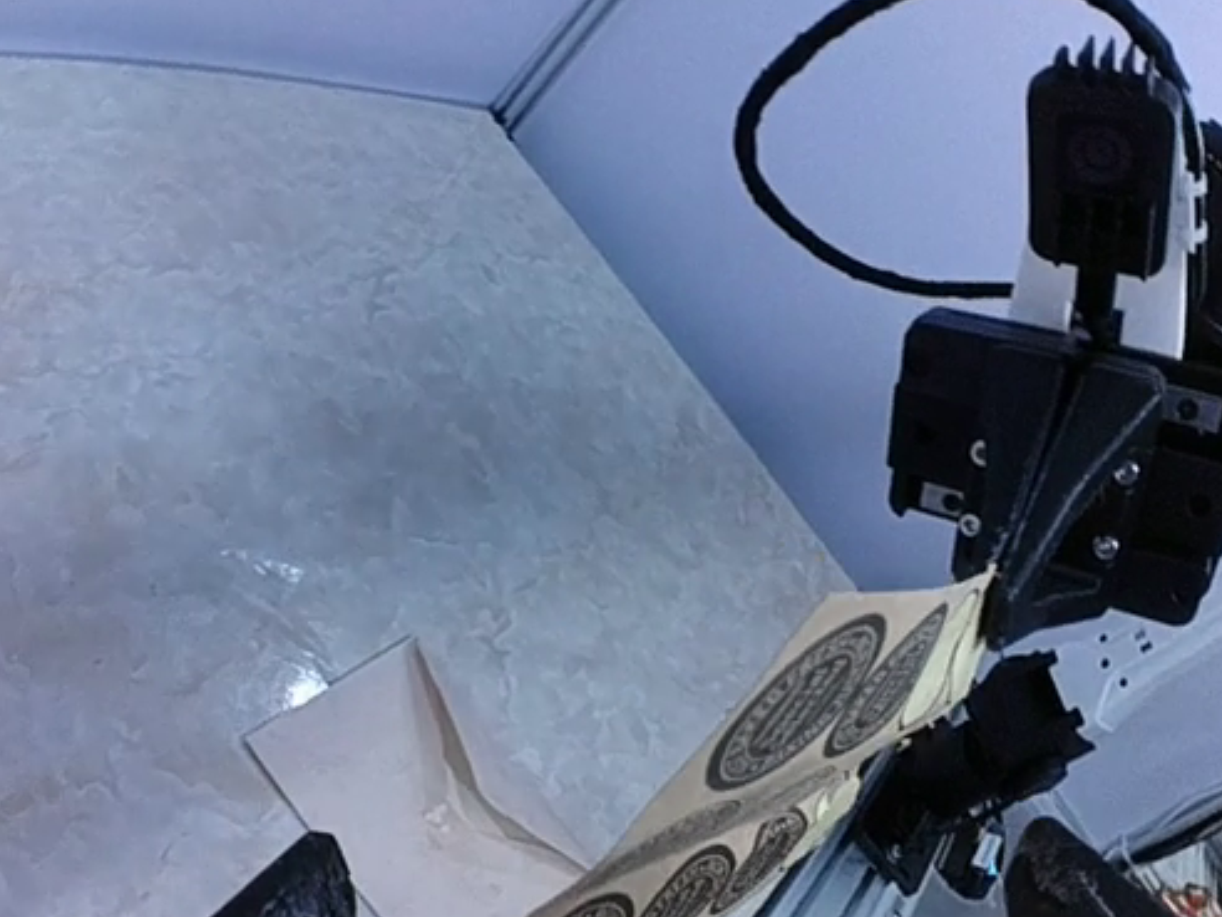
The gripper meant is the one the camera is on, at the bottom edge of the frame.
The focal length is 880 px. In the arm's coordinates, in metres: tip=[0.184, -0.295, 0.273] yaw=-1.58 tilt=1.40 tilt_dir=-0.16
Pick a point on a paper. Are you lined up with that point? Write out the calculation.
Paper: pixel (873, 667)
Where the gripper would land, going straight down: below the image
Offset right in the image ≈ 0.025 m
Offset up in the image ≈ 0.033 m
Image right, in the arm's axes = (cos(yaw), sin(yaw)) = (cos(-1.58), sin(-1.58)) = (-0.009, -1.000)
Image up, in the arm's axes = (-sin(yaw), cos(yaw)) = (1.000, -0.009)
Move = offset right × image right + offset up × image up = 0.025 × (-0.009, -1.000) + 0.033 × (1.000, -0.009) = (0.033, -0.025) m
Goal = tip + move = (0.184, -0.295) + (0.033, -0.025) = (0.217, -0.320) m
Length of the move = √(0.033² + (-0.025)²) = 0.041 m
Lined up (within 0.02 m)? 0.041 ≥ 0.02, so no
